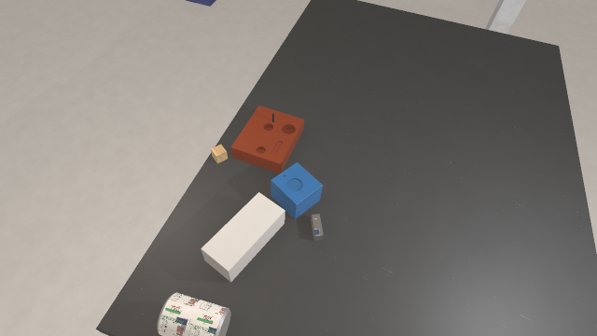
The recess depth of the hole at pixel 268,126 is 1.5cm.
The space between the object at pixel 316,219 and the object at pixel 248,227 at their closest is 6.1cm.
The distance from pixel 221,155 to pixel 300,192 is 23.9cm.
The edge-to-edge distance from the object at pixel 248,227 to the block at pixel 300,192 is 2.5cm.
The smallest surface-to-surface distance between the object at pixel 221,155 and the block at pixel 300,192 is 15.8cm.
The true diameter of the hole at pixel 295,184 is 3.6cm.
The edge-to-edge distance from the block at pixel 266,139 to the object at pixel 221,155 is 1.2cm.
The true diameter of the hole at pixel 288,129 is 3.6cm.
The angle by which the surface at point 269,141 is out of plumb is 90 degrees.
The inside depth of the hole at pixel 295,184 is 0.4cm.
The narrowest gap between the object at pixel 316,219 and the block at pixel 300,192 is 2.4cm.
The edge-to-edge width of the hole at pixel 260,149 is 2.4cm.
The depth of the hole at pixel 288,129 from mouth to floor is 1.9cm.
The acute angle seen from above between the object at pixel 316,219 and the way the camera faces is 11 degrees.
